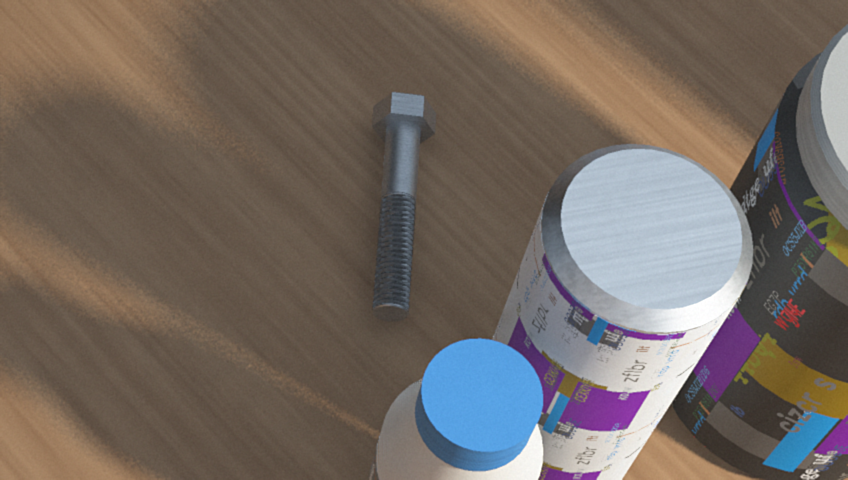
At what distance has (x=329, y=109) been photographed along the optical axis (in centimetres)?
56.2

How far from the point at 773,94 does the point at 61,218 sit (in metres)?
0.256

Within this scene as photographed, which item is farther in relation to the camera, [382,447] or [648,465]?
[648,465]

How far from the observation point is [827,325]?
42.8 centimetres

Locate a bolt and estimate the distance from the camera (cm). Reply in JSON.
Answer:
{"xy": [398, 197], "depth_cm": 53.2}

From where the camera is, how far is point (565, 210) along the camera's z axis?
39.5 centimetres

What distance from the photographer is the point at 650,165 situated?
1.329ft

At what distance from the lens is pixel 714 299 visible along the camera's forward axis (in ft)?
1.278

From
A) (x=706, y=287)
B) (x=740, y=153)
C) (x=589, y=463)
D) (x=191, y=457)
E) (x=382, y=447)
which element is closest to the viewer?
(x=706, y=287)

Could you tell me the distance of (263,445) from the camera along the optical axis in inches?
19.62

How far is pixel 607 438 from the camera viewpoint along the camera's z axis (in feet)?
1.455

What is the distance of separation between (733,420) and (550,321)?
110mm

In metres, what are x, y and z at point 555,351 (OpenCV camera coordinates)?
(0.033, 0.028, 0.412)

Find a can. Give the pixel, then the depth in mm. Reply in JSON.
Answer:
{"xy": [622, 299], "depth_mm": 385}

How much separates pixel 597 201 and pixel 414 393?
0.069 m

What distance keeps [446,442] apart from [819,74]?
131mm

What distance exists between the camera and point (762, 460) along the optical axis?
0.498m

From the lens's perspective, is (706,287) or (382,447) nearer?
(706,287)

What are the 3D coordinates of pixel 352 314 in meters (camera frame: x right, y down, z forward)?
(-0.023, 0.024, 0.524)
